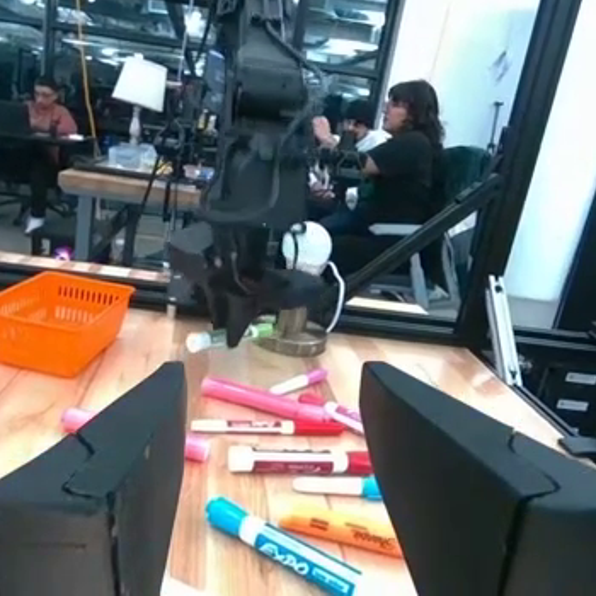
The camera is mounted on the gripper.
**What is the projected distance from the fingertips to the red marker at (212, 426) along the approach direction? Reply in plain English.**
Approximately 310 mm.

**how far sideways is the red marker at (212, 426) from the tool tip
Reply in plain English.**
For the red marker at (212, 426): 25 mm to the left.

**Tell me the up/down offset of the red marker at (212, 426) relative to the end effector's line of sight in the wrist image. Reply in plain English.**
Offset is 212 mm down.

